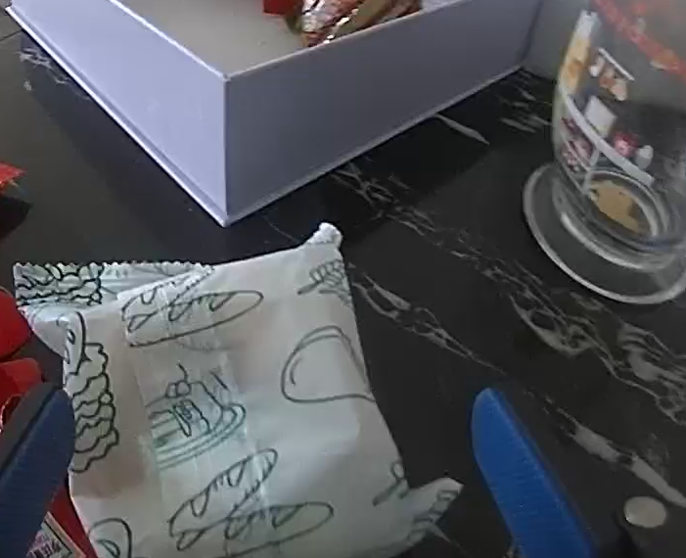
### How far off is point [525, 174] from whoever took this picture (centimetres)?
I'd estimate 24.7cm.

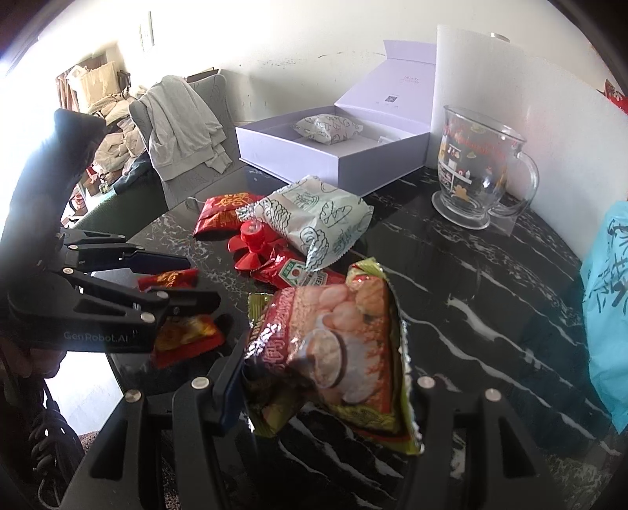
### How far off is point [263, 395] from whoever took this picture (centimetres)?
I'd estimate 8.1cm.

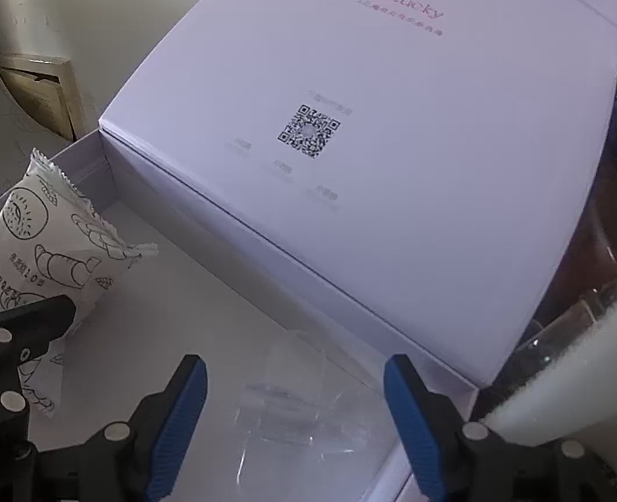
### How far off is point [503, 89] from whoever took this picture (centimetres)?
I'd estimate 12.7cm.

